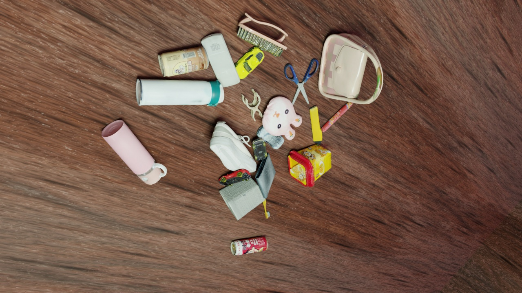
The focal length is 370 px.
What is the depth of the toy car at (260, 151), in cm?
118.8
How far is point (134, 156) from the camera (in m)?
0.969
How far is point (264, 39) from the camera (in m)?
0.965
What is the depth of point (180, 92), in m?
0.943
